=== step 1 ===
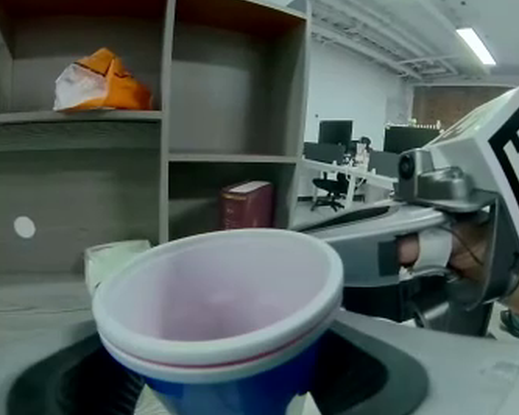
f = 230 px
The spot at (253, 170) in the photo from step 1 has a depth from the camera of 22.9 inches.
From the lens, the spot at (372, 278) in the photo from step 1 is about 4.7 inches away.
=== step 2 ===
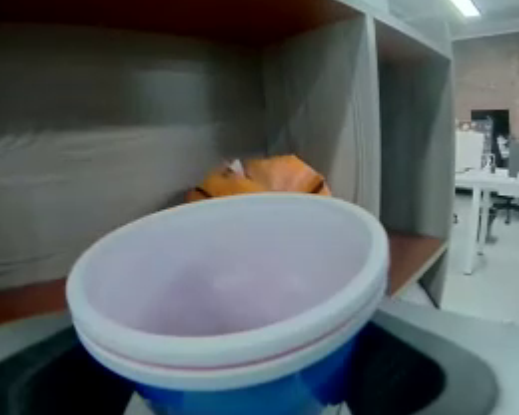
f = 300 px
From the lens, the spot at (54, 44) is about 7.0 inches away.
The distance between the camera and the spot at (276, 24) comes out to 9.2 inches.
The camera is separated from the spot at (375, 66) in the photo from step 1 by 151.6 inches.
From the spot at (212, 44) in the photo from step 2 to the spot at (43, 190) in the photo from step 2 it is 8.2 inches.
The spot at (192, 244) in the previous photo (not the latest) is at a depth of 4.4 inches.
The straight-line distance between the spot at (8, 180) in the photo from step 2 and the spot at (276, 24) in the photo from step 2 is 10.0 inches.
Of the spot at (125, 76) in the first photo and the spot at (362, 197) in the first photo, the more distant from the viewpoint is the spot at (362, 197) in the first photo.
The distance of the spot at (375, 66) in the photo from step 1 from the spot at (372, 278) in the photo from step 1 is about 197.4 inches.
